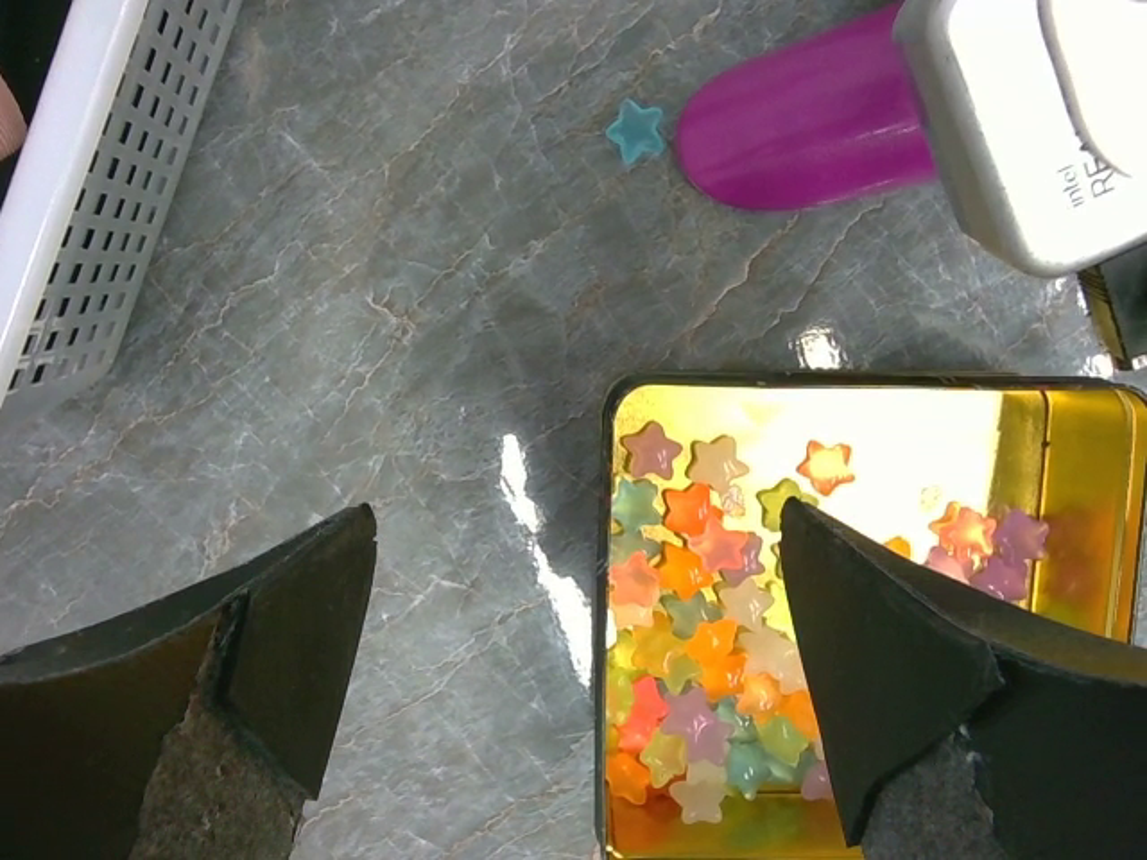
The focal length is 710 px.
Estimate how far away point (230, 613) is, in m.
0.089
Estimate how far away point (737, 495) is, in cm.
26.5
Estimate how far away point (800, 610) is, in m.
0.136
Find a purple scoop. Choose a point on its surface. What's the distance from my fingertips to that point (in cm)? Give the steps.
Where the fingertips would meet: at (576, 520), depth ≈ 14.9 cm
Purple scoop: at (810, 124), depth ≈ 22.9 cm
Forward = object depth - fingertip depth = 22.9 - 14.9 = 8.0 cm
Right of the fingertips ≈ 7.6 cm
Down from the fingertips ≈ -12.0 cm
Distance = sqrt(forward^2 + right^2 + down^2) = sqrt(8.0^2 + 7.6^2 + (-12.0)^2) = 16.3 cm
